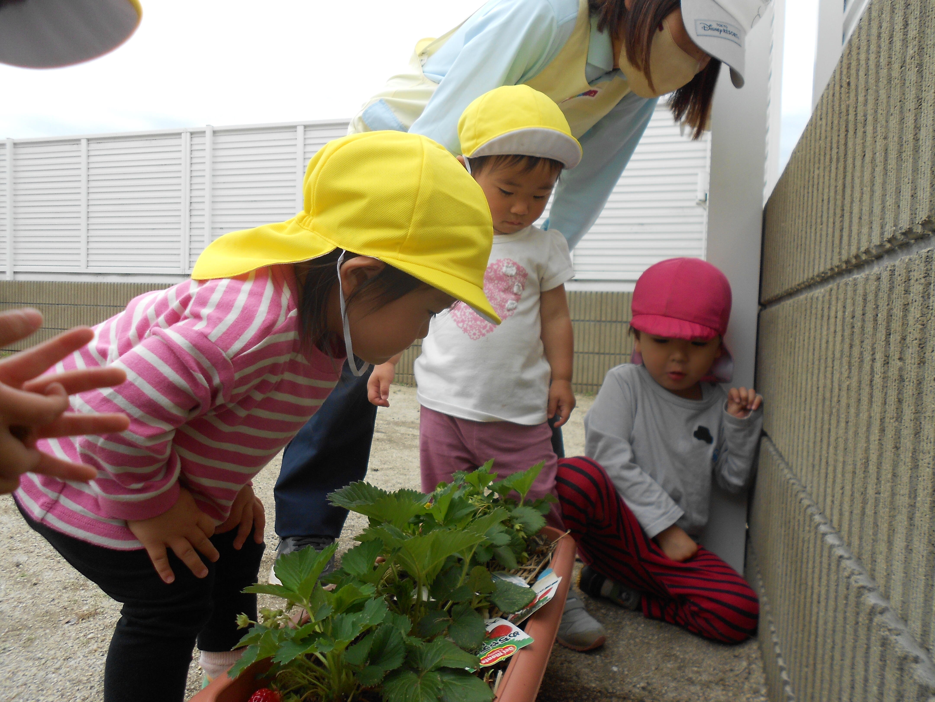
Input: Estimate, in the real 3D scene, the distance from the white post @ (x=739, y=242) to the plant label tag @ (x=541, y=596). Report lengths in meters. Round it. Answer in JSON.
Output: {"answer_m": 0.83}
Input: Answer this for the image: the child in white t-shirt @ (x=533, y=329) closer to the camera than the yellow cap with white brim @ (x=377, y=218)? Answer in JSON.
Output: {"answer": false}
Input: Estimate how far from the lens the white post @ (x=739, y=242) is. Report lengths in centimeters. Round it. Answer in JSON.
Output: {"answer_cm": 148}
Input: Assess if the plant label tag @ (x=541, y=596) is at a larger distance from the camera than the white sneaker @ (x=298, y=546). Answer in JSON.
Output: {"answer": false}
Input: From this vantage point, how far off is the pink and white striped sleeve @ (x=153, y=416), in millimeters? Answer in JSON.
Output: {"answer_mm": 765}
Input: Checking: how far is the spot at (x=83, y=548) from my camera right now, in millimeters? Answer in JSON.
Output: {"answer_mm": 830}
